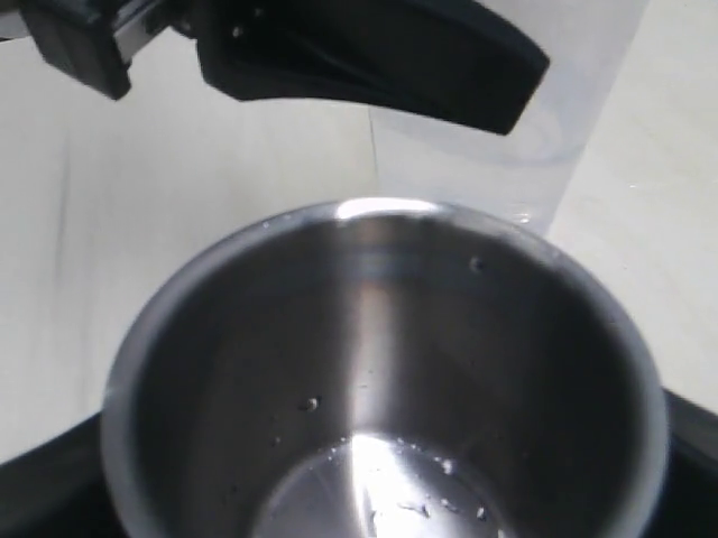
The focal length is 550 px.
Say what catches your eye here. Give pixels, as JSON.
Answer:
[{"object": "container", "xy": [484, 157]}, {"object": "cup", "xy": [370, 337]}]

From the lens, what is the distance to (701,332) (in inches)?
8.61

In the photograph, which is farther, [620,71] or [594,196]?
[620,71]

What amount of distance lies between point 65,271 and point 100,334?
1.92 inches

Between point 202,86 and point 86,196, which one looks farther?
point 202,86

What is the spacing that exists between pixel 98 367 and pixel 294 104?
213mm

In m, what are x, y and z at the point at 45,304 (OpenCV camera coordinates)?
(-0.140, 0.025, 0.250)

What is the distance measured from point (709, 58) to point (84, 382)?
0.42m

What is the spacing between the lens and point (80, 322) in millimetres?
241

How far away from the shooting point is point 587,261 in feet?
0.82

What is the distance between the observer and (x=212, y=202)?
297 mm

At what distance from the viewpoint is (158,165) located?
326 mm

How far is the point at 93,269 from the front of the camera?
0.26m

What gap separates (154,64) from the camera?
0.42 meters

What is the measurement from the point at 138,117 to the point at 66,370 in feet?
0.66

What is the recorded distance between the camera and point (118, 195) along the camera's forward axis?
0.31m

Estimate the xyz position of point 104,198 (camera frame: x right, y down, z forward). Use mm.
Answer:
(-138, -27, 304)

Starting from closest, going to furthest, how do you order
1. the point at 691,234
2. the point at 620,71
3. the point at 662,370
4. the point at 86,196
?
the point at 662,370 → the point at 691,234 → the point at 86,196 → the point at 620,71
